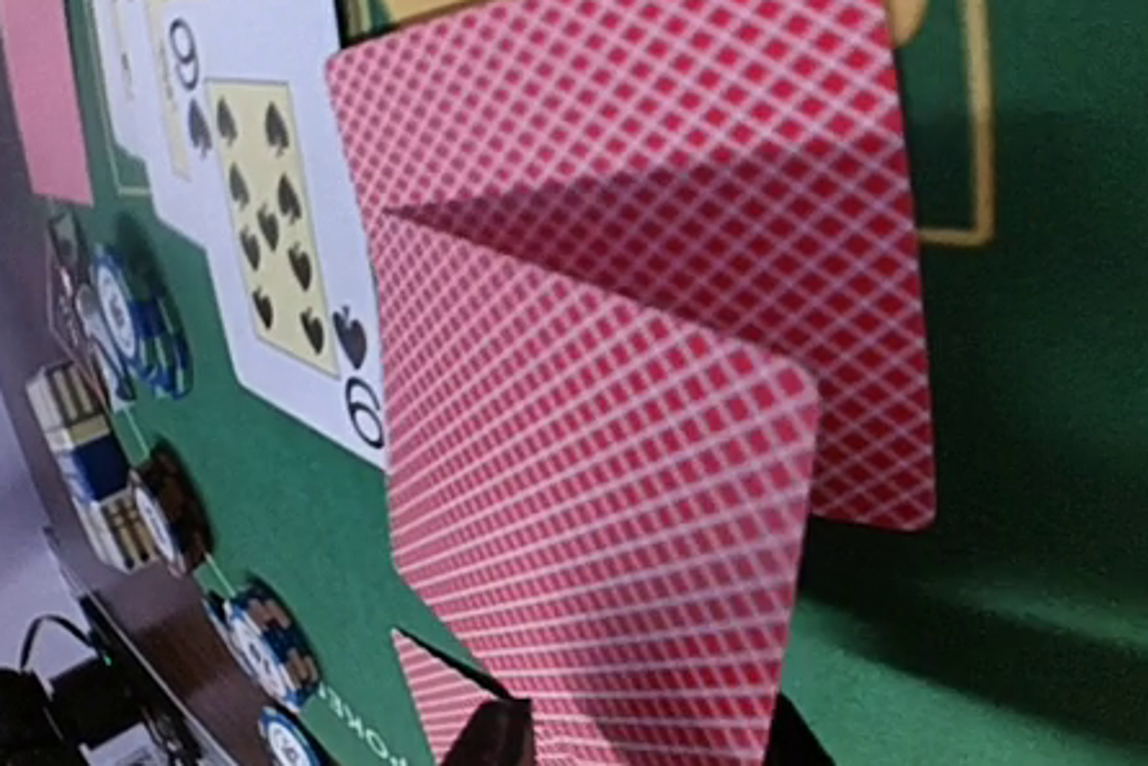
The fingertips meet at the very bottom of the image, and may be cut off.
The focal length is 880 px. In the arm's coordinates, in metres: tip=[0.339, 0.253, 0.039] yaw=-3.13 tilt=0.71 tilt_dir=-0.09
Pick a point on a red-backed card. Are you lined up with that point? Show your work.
Red-backed card: pixel (672, 127)
Going straight down, the gripper lands at: (646, 726)
Error right in the picture ~ -0.010 m (as if seen from straight overhead; perspective puts the point's pixel right of the landing spot)
Error up in the picture ~ 0.066 m
Picture right, in the arm's axes = (cos(yaw), sin(yaw)) = (cos(-3.13), sin(-3.13)) = (-1.000, -0.012)
Picture up, in the arm's axes = (-sin(yaw), cos(yaw)) = (0.012, -1.000)
Move = error right * picture right + error up * picture up = -0.010 * (-1.000, -0.012) + 0.066 * (0.012, -1.000) = (0.011, -0.066) m
New position = tip + move = (0.339, 0.253) + (0.011, -0.066) = (0.350, 0.187) m
Length of the move = sqrt(0.011**2 + (-0.066)**2) = 0.067 m
Lined up (within 0.02 m)? 0.067 >= 0.02, so no
